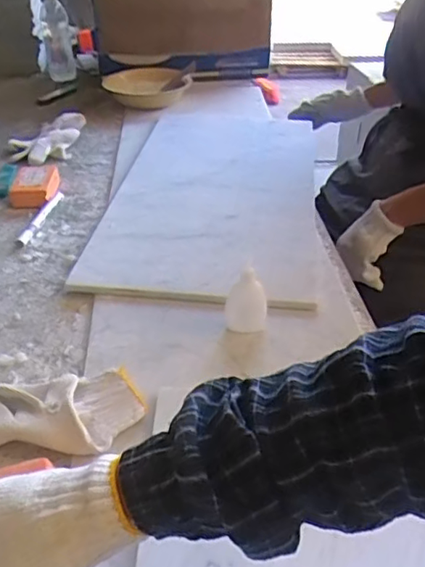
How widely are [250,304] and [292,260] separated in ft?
0.458

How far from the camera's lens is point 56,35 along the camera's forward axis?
1.288 m

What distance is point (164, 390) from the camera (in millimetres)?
560

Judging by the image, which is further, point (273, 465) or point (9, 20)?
point (9, 20)

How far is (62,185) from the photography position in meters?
0.934

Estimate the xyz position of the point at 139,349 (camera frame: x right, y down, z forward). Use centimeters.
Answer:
(-7.8, 7.1, 62.3)

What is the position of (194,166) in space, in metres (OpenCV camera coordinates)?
(-0.030, -0.190, 0.953)

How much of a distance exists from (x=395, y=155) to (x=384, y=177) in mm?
51

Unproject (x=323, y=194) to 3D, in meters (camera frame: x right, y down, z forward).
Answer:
(0.213, -0.170, 1.124)

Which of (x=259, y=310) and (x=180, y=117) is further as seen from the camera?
(x=180, y=117)

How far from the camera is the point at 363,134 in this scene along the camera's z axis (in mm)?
2426

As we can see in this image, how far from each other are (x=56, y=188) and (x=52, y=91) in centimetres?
51.7

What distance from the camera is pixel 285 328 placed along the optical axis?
2.115ft

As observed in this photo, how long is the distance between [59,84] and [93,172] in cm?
48.6

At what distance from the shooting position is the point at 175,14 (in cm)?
120.3

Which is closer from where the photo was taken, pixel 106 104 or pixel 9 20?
pixel 106 104

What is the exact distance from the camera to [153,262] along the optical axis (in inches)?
29.38

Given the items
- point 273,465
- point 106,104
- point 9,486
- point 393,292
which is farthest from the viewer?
point 106,104

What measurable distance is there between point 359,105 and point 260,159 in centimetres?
30.5

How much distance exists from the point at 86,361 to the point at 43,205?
0.344 m

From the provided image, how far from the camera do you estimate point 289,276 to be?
705mm

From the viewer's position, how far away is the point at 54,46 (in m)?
1.311

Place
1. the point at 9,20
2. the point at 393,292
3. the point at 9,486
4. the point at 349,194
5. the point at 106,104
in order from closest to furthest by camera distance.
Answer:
the point at 9,486 < the point at 393,292 < the point at 349,194 < the point at 106,104 < the point at 9,20
